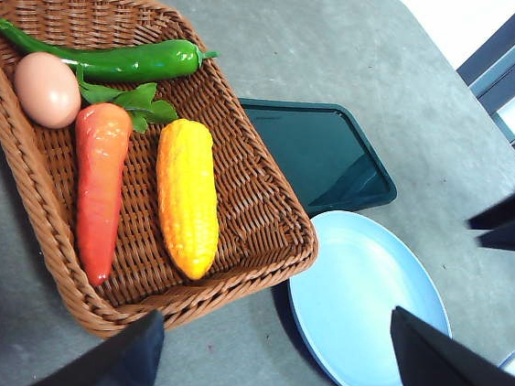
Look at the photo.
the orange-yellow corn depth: 12.2 inches
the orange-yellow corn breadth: 1.7 inches
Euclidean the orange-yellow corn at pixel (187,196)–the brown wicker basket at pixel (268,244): 3.4 inches
